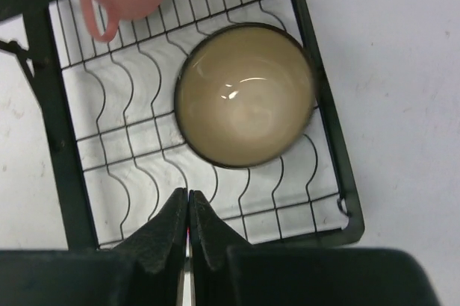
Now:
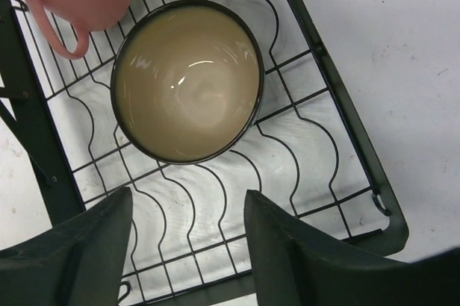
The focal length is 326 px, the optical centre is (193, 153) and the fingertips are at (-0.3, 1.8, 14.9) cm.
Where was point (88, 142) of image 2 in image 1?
[96, 115]
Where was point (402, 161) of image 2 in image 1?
[365, 176]
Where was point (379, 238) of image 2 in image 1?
[338, 234]
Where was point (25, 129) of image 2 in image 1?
[42, 92]
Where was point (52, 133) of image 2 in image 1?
[63, 101]
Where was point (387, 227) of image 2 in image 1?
[346, 226]
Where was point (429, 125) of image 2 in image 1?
[391, 150]
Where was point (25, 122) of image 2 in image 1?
[43, 86]
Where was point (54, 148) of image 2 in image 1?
[63, 115]
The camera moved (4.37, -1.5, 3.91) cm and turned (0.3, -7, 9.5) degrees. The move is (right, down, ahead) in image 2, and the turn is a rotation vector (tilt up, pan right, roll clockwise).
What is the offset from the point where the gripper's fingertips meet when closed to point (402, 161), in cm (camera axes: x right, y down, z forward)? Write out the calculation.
Same point in image 1: (365, 176)
Lens distortion: small
Corrected for the turn = (365, 176) rotated by (-0.3, 7, -9.5) degrees = (421, 145)
Parallax in x = 421 - 402 = 19 px
Pixels from centre = 421 - 193 = 228 px
Depth = (focal length × move right - pixels from centre × move ahead) / parallax = (326 × 4.37 - 228 × 3.91) / 19 = (1424.62 - 891.48) / 19 = 533.14 / 19 = 28.1 cm
Right of the camera ≈ 18.3 cm
Down from the camera ≈ 0.7 cm
From the fingertips = (right, down, depth) - fingertips = (18.3, 0.7, 28.1) - (-0.3, 1.8, 14.9) = (18.6, -1.1, 13.2) cm
Would closing now pinch that exact spot? no
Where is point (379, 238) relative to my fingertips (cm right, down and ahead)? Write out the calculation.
Same point in image 1: (338, 234)
Lens distortion: small
Corrected for the turn = (338, 234) rotated by (-0.3, 7, -9.5) degrees = (401, 211)
Parallax in y = 211 - 238 = -27 px
Pixels from centre = 211 - 153 = 58 px
Depth = (focal length × move down - pixels from centre × move ahead) / parallax = (326 × (-1.5) - 58 × 3.91) / (-27) = (-489 - 226.78) / (-27) = -715.78 / (-27) = 26.5 cm
Right of the camera ≈ 15.4 cm
Down from the camera ≈ 7.0 cm
From the fingertips = (right, down, depth) - fingertips = (15.4, 7.0, 26.5) - (-0.3, 1.8, 14.9) = (15.7, 5.2, 11.6) cm
Would closing now pinch that exact spot? no
